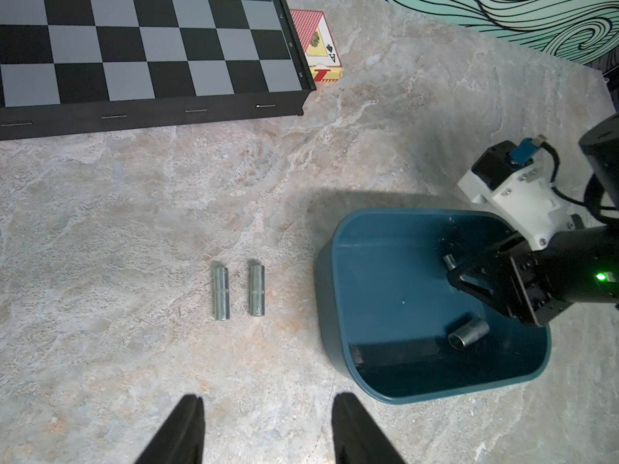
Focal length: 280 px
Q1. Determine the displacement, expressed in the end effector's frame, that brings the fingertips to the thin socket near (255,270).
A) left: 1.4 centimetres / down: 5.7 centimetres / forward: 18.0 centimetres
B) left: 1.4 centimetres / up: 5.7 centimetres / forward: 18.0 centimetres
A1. A)

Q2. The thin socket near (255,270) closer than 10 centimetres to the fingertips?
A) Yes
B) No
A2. B)

